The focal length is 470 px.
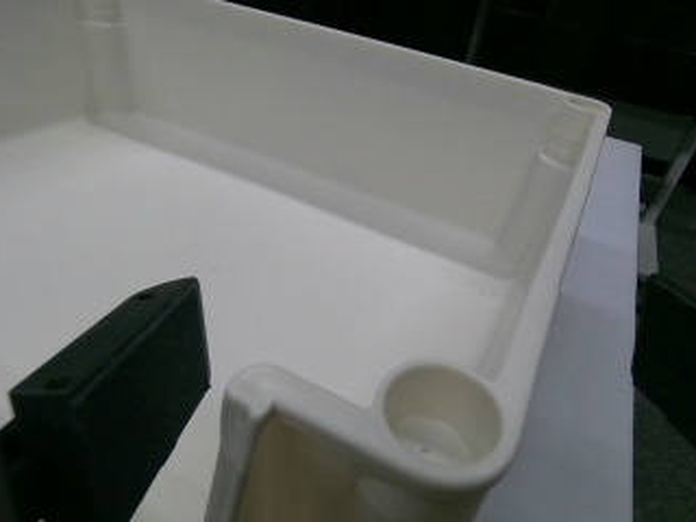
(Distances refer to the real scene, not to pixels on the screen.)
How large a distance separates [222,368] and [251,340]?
15 mm

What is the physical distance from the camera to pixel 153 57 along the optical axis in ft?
0.95

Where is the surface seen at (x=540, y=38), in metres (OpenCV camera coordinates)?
(0.718, -0.832, 1.709)

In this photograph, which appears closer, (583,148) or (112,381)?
(112,381)

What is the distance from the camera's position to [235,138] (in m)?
0.29

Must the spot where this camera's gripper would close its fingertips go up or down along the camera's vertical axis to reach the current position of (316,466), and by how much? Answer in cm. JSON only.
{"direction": "down", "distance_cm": 2.3}

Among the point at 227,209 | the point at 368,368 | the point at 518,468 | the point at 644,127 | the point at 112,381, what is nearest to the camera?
the point at 112,381

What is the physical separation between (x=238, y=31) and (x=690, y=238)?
2029 millimetres

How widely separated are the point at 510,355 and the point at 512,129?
164 mm

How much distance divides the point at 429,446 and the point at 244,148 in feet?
0.82

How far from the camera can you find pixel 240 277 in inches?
7.96

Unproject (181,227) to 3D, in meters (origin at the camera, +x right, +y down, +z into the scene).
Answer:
(-0.078, -0.016, 0.227)

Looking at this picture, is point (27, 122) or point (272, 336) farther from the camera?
point (27, 122)

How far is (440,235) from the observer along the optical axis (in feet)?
0.79

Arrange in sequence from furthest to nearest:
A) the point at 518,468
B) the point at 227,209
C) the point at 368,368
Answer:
the point at 227,209
the point at 368,368
the point at 518,468

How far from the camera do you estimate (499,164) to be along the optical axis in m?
0.22

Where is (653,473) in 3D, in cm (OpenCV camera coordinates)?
(66.1, 46.0, 97.4)

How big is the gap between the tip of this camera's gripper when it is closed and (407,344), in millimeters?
74

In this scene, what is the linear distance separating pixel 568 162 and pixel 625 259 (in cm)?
9.3

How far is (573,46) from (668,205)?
2.711 ft

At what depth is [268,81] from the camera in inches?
10.24

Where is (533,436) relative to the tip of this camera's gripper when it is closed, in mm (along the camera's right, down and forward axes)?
(46, 53, 43)

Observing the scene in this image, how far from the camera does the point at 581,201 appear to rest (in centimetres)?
11.4

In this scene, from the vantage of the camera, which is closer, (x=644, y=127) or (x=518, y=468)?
(x=518, y=468)

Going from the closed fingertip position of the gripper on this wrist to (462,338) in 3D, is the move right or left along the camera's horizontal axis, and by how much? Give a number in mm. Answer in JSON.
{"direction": "right", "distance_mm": 29}

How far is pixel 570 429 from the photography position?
0.518 feet

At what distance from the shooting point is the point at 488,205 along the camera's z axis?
0.23m
